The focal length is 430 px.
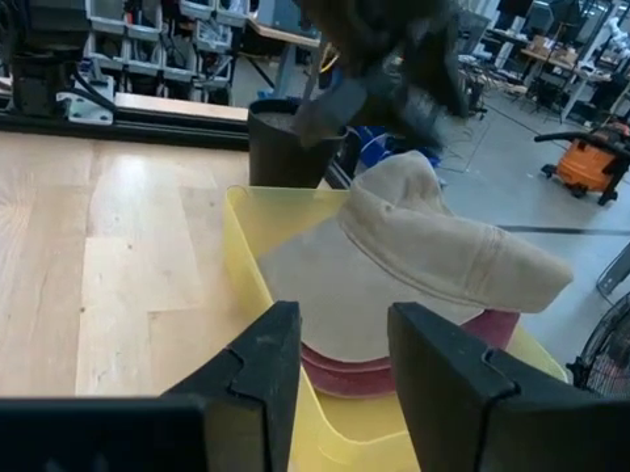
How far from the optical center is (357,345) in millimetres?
276

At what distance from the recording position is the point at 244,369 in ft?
0.22

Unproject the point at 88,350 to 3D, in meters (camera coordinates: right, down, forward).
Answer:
(-0.154, 0.078, 0.283)

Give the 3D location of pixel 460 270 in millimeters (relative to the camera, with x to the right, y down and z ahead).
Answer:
(95, 23, 283)

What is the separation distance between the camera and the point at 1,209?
378mm

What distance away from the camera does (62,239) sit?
14.43 inches

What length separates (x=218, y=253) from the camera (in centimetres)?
40.7

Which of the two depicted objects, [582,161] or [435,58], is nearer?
[435,58]

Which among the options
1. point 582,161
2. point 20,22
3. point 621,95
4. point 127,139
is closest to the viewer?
point 20,22

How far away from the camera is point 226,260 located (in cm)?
38.8

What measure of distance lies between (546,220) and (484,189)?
0.47m

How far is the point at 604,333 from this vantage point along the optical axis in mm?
1357

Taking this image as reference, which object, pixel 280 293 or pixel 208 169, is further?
pixel 208 169

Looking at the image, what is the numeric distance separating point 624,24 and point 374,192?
5.49m

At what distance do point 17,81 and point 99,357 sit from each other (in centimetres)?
38.1

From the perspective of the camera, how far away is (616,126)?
3.69m

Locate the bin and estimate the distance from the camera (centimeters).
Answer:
(364, 417), 29.8 centimeters

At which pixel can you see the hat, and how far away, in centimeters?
(445, 249), 28.6 centimeters

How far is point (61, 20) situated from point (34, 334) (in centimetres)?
36.0
